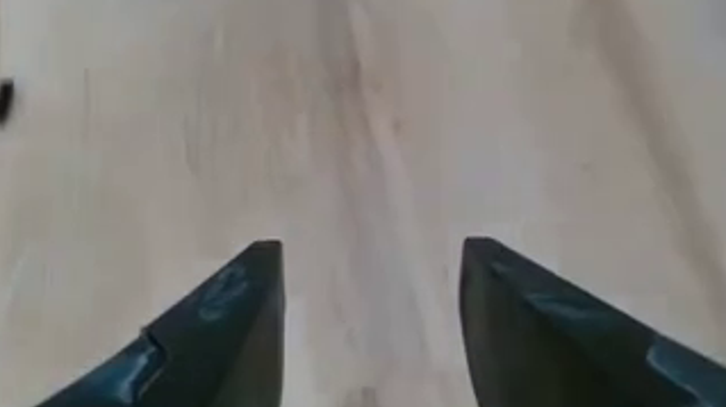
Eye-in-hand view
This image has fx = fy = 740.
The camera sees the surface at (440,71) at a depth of 27.1 cm.
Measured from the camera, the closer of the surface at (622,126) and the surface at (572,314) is the surface at (572,314).
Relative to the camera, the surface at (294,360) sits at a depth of 22.5 cm.
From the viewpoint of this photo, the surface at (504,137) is 26.5 cm away.
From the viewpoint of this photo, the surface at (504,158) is 26.2 cm away.
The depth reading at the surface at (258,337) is 8.0 cm.
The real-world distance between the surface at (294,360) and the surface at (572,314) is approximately 15.4 cm.
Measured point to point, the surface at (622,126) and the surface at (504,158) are 4.9 cm apart.
